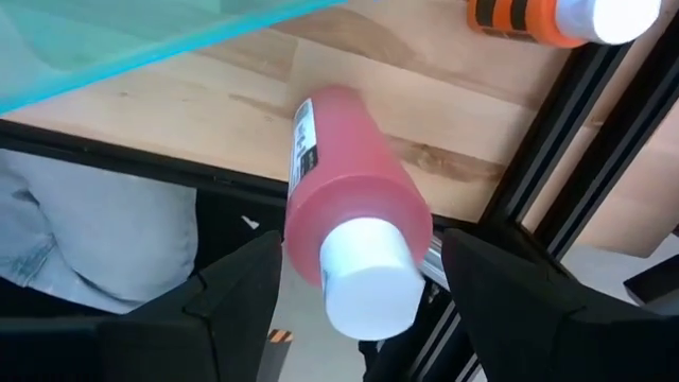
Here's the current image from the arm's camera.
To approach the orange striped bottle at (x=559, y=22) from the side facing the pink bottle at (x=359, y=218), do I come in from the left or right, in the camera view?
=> Left.
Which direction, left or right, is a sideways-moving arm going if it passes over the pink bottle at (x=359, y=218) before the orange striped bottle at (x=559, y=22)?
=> Right.
